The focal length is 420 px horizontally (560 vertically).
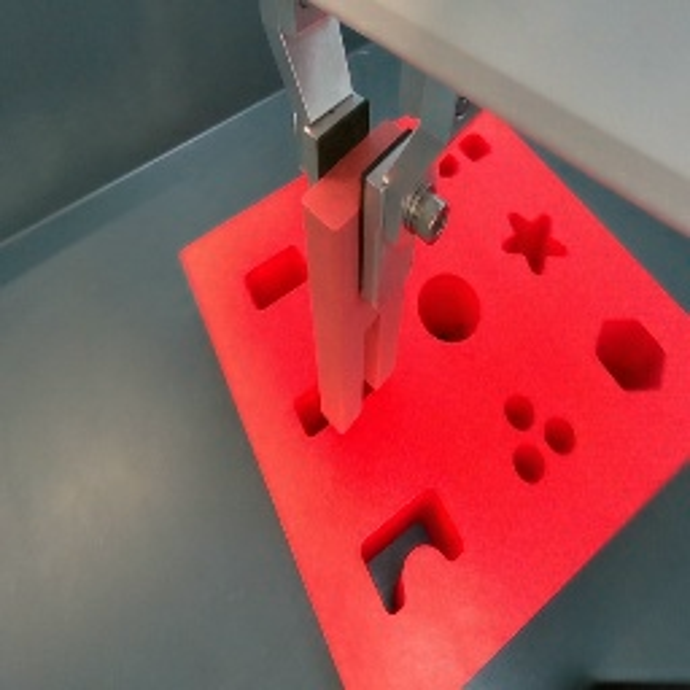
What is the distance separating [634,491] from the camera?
193mm

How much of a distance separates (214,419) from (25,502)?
0.119 m

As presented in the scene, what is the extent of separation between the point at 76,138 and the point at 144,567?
10.27 inches

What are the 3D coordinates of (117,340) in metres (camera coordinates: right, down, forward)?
(-0.158, -0.002, 0.301)

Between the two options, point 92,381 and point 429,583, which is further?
point 92,381

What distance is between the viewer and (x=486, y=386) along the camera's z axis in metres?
0.217

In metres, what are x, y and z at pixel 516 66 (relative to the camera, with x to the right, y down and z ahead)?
(0.028, -0.033, 0.066)

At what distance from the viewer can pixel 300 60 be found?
0.117 metres

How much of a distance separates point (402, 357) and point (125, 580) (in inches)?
7.18

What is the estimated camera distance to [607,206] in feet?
1.070

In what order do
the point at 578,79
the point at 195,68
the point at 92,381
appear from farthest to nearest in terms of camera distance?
the point at 195,68 → the point at 92,381 → the point at 578,79

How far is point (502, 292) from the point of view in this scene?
0.240 m

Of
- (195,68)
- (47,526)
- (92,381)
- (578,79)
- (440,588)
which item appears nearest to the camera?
(578,79)

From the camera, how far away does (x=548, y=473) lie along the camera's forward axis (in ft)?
0.650

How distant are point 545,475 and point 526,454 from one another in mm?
12

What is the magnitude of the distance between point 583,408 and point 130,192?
1.171 feet

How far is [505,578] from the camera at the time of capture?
18.1 cm

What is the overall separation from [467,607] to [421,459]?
5.2 cm

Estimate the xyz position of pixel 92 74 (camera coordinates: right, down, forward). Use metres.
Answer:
(-0.189, -0.157, 0.322)

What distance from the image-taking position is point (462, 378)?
0.220m

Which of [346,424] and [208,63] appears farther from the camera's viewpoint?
[208,63]

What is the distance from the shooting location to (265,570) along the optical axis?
23.5 centimetres
